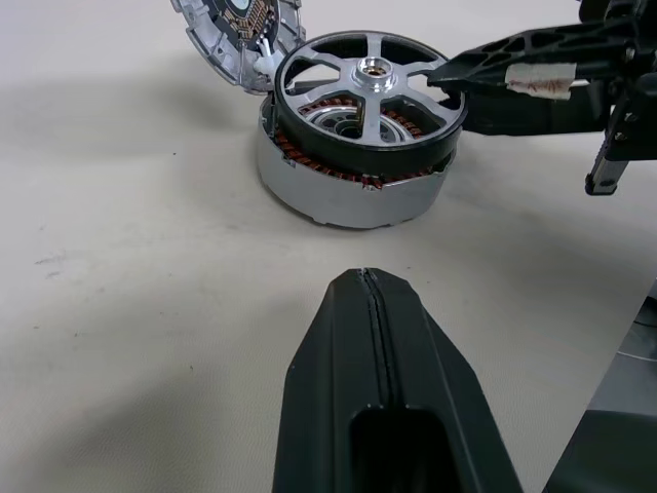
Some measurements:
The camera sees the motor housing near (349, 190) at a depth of 161 mm.
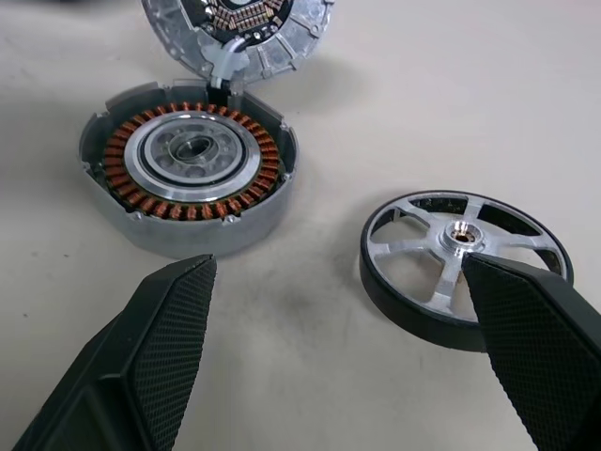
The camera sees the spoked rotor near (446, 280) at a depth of 142 mm.
